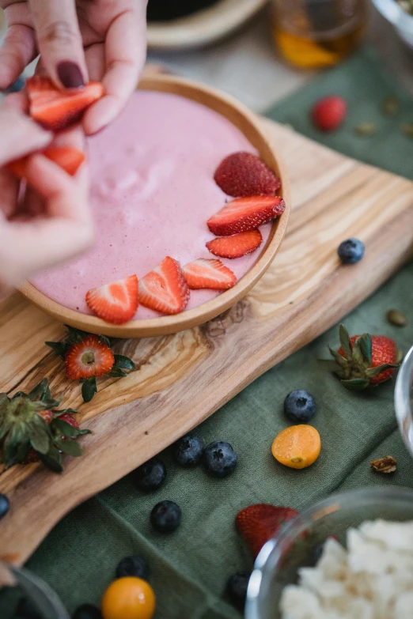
Next, the distance between the blueberry at 219,458 and the wooden bowl at 244,281.
From the blueberry at 219,458 to the wooden bowl at 244,281 it is 3.2 inches.

What is the real-world size of the strawberry slice at 245,214 at its longest?
Taking its longest dimension, the strawberry slice at 245,214 measures about 1.5 inches.

Could you tell me the width of the blueberry at 219,458?
The blueberry at 219,458 is roughly 0.6 inches across.

Please work out how wide the wooden bowl at 244,281 is.
The wooden bowl at 244,281 is approximately 4.6 inches in width.

From this photo, how wide is the whole strawberry at 364,360?
The width of the whole strawberry at 364,360 is 1.1 inches.

Check whether the width of the strawberry with green stem at 89,359 is under 3 inches.
yes

